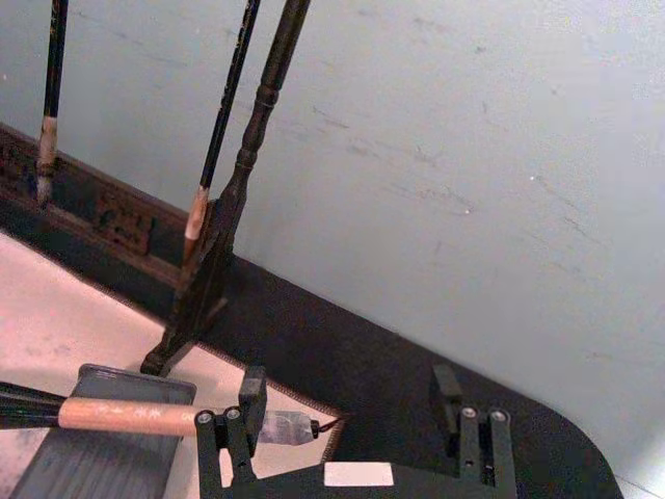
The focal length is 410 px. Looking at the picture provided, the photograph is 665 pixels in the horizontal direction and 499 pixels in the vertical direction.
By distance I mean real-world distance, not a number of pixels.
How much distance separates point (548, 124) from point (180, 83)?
35.8 cm

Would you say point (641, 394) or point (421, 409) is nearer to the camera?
point (421, 409)

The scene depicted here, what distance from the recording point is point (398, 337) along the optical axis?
439mm

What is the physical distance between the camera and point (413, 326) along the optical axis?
1.467ft

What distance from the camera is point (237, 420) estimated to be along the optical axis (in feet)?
0.446

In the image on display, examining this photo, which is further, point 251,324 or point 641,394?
point 641,394

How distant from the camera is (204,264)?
272 millimetres

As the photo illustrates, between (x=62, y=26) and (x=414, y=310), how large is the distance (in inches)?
14.86

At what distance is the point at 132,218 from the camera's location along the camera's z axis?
295 millimetres

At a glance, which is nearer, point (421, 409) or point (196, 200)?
point (196, 200)

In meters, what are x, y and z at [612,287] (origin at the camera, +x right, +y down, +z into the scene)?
(0.265, 0.035, 0.380)

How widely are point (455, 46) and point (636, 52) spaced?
0.446 feet

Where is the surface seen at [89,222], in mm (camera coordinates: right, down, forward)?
(-185, -21, 313)

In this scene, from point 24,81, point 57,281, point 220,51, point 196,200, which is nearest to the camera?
point 196,200

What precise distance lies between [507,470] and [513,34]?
0.338 m

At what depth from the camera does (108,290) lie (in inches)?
13.50

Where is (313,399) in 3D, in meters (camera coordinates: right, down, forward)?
(-0.013, 0.116, 0.315)

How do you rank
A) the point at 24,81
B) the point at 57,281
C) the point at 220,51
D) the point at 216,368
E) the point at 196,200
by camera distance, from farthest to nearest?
1. the point at 24,81
2. the point at 220,51
3. the point at 57,281
4. the point at 216,368
5. the point at 196,200

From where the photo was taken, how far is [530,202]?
1.225 ft

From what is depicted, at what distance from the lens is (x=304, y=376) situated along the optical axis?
13.59 inches

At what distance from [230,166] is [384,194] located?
17.0cm

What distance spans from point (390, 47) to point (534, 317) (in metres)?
0.295

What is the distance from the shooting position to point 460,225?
15.65 inches
